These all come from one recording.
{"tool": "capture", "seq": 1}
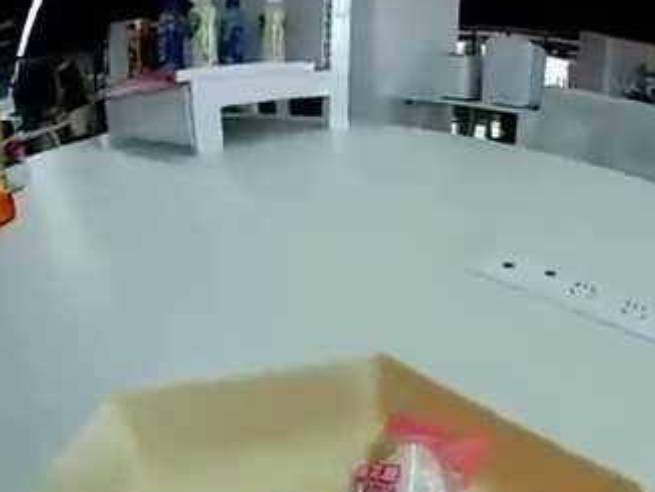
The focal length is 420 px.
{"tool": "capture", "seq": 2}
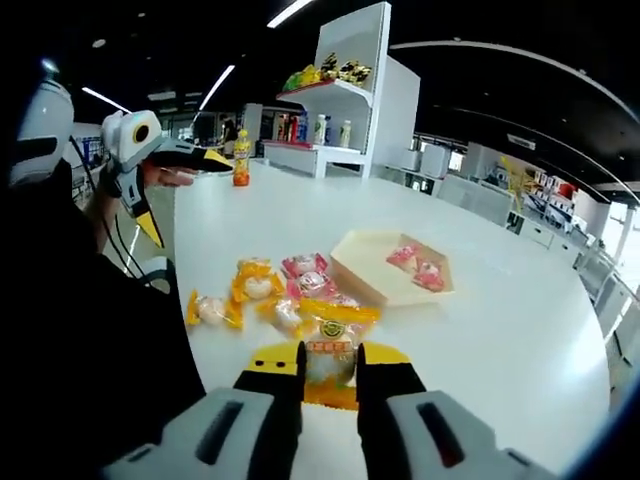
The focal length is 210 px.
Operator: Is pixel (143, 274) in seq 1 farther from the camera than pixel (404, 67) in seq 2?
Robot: No
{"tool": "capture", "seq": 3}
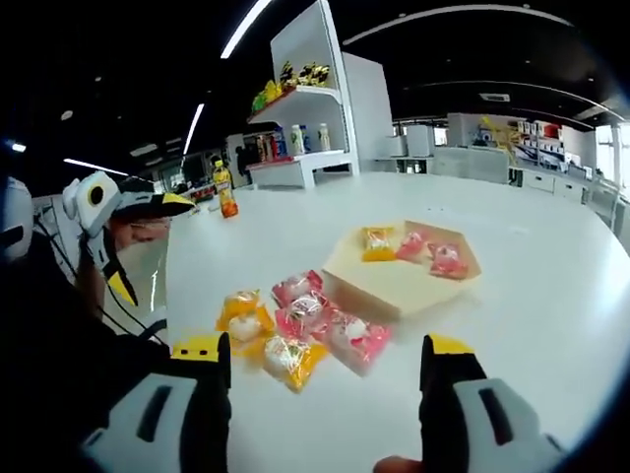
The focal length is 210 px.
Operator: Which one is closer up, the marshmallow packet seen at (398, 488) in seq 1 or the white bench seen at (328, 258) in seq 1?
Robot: The marshmallow packet
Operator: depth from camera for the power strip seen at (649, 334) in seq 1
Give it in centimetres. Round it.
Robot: 21 cm
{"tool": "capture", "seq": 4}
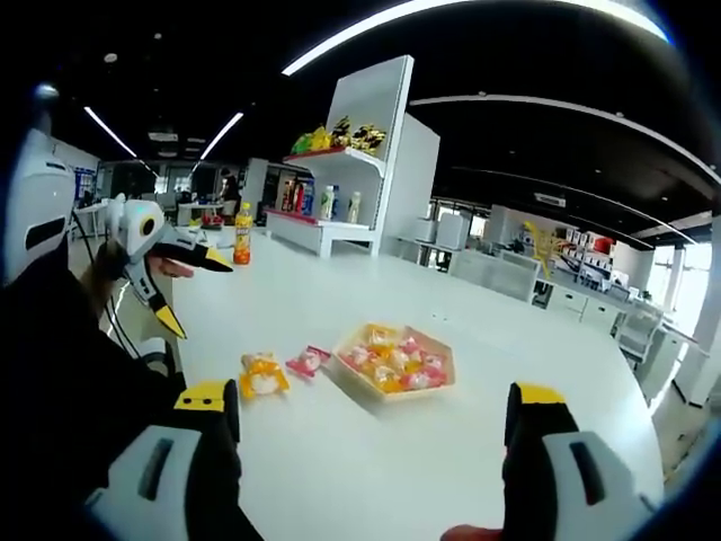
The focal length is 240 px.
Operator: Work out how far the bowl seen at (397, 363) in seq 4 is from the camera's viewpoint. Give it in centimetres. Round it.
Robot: 36 cm
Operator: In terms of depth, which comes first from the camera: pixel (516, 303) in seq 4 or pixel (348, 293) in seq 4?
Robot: Pixel (348, 293) in seq 4
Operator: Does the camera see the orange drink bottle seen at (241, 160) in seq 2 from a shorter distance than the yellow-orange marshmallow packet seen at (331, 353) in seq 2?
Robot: No
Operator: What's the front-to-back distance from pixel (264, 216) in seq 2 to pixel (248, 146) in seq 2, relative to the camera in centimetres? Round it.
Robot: 20 cm
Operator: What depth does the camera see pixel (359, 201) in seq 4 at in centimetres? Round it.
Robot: 127 cm
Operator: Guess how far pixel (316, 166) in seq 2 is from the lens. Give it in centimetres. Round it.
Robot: 100 cm
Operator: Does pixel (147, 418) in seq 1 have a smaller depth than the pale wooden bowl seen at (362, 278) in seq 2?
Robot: Yes
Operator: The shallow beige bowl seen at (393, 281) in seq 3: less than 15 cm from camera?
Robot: No
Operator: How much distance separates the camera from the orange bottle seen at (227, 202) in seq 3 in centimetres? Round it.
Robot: 70 cm
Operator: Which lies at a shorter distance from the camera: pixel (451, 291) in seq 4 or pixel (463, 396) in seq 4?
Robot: Pixel (463, 396) in seq 4
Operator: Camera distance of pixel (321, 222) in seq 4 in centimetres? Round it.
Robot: 104 cm
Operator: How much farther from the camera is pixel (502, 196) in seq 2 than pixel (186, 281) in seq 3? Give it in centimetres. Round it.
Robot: 48 cm
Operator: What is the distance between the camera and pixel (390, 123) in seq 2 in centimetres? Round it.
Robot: 266 cm
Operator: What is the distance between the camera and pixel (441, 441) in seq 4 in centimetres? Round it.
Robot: 23 cm
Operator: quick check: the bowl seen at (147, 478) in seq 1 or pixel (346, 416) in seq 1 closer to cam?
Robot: The bowl seen at (147, 478) in seq 1
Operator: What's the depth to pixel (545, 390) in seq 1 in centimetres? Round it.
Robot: 18 cm
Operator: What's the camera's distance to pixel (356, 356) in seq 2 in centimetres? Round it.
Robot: 10 cm
